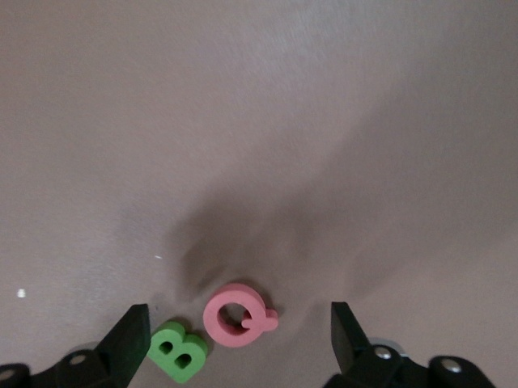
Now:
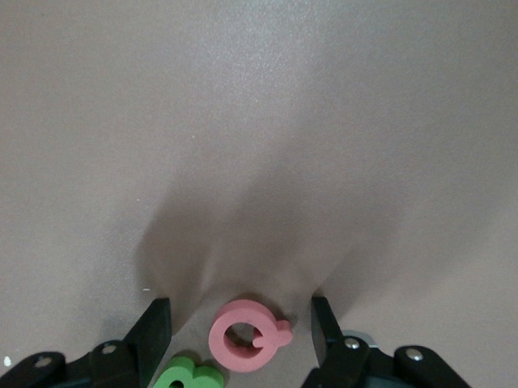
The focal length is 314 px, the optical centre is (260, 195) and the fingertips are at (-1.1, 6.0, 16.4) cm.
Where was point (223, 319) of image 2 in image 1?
[219, 298]
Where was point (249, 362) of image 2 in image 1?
[234, 339]
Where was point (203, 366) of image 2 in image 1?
[192, 335]
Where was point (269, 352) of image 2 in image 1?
[254, 333]
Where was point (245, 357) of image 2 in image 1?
[232, 334]
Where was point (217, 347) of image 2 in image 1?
[209, 321]
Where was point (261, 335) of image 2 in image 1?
[250, 318]
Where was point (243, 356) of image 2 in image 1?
[230, 333]
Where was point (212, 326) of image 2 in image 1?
[208, 303]
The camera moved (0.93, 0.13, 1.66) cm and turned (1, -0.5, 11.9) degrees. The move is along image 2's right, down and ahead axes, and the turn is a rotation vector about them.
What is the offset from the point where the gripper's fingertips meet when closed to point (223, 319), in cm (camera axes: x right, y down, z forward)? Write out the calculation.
Match in image 1: (219, 298)
Lens distortion: small
Without the rotation = (219, 298) rotated by (-1, 0.5, -11.9) degrees = (244, 310)
Disparity in x = 244 − 223 = 21 px
Pixels from centre = 244 − 260 = -16 px
Depth = (focal length × move right − pixels from centre × move ahead) / disparity = (314 × 0.93 − (-16) × 1.66) / 21 = (292.02 − (-26.56)) / 21 = 318.58 / 21 = 15.2 cm
Right of the camera = (x − centre x) × depth / focal length = (223 − 260) × 15.2 / 314 = -1.8 cm
Down from the camera = (y − centre y) × depth / focal length = (319 − 195) × 15.2 / 314 = 6.0 cm
Offset = (right, down, depth) − fingertips = (-1.8, 6.0, 15.2) − (-1.1, 6.0, 16.4) = (-0.7, 0.0, -1.2) cm
Would closing now pinch that exact spot? yes
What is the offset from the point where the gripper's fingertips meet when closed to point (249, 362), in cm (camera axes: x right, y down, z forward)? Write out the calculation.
Match in image 1: (234, 339)
Lens distortion: small
Without the rotation = (234, 339) rotated by (-1, 0.5, -11.9) degrees = (268, 348)
Disparity in x = 268 − 249 = 19 px
Pixels from centre = 268 − 260 = 8 px
Depth = (focal length × move right − pixels from centre × move ahead) / disparity = (314 × 0.93 − 8 × 1.66) / 19 = (292.02 − 13.28) / 19 = 278.74 / 19 = 14.7 cm
Right of the camera = (x − centre x) × depth / focal length = (249 − 260) × 14.7 / 314 = -0.5 cm
Down from the camera = (y − centre y) × depth / focal length = (362 − 195) × 14.7 / 314 = 7.8 cm
Offset = (right, down, depth) − fingertips = (-0.5, 7.8, 14.7) − (-1.1, 6.0, 16.4) = (0.6, 1.8, -1.7) cm
Would closing now pinch that exact spot? maybe
